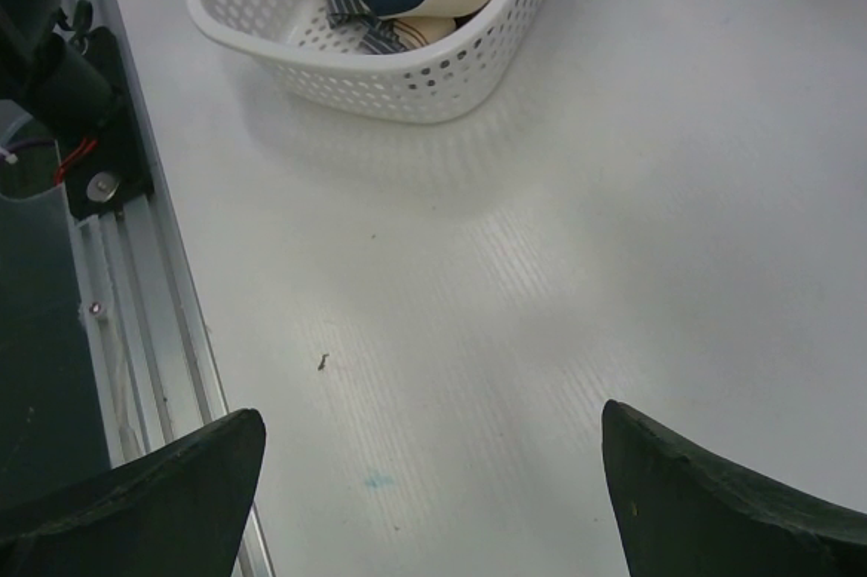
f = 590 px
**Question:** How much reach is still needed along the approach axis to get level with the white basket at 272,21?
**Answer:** about 413 millimetres

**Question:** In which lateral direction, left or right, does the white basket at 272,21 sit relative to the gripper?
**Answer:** left

